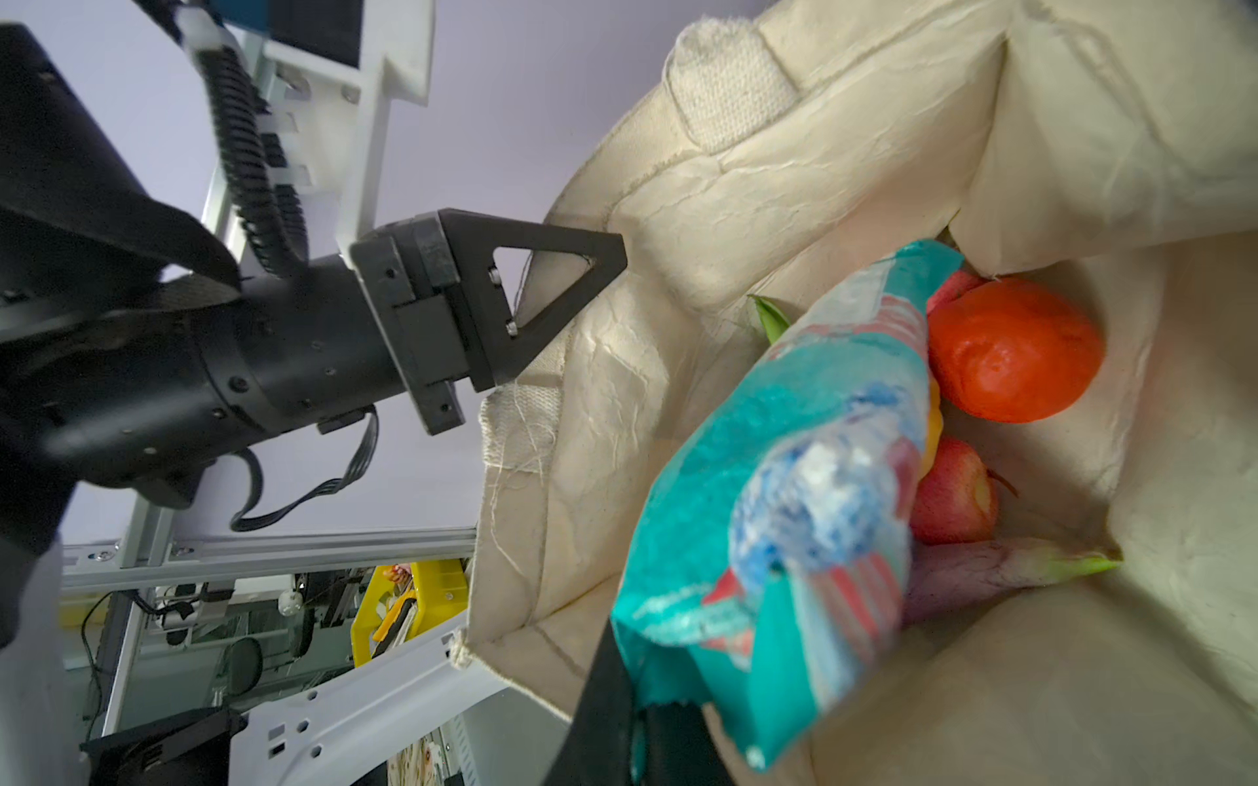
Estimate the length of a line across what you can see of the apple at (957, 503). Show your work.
Real size ≈ 5.2 cm
Edges: (947, 543), (972, 448)
Apparent size = √((972 - 947)² + (543 - 448)²) = 98 px
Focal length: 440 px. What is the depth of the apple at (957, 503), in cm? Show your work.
Depth = focal length × real size / apparent size = 440 × 5.2 / 98 = 23.3 cm
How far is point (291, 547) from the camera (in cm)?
57.2
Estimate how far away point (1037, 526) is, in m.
0.243
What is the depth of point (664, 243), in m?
0.227
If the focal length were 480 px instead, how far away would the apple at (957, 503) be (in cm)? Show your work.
Depth = focal length × real size / apparent size = 480 × 5.2 / 98 = 25.5 cm
